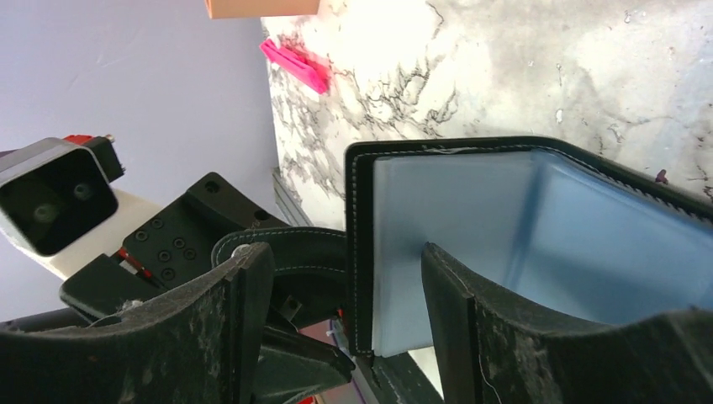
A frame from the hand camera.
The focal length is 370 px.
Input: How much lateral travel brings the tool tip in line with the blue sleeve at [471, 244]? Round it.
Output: 0.05 m to the right
